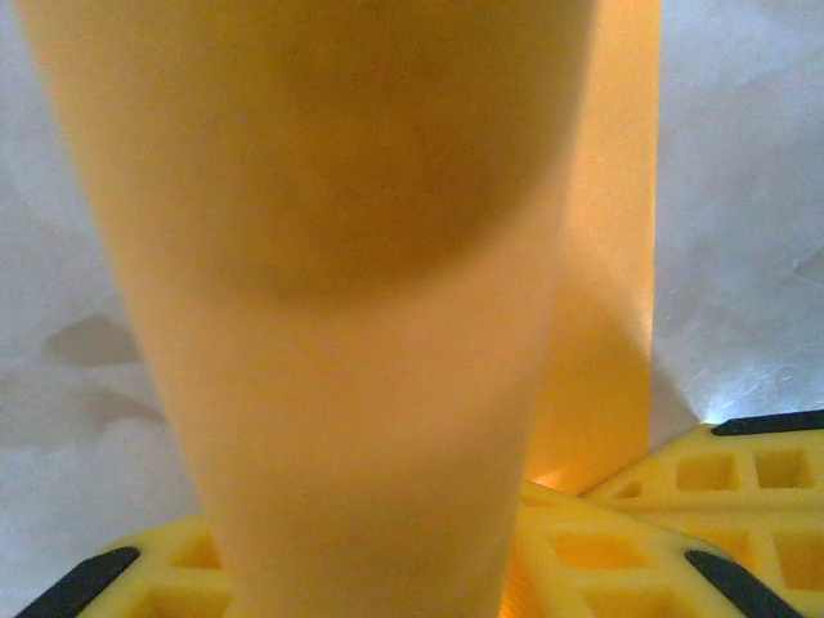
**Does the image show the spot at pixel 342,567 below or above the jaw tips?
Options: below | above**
below

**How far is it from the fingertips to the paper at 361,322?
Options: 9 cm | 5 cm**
5 cm

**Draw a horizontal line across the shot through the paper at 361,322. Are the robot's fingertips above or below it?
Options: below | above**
below

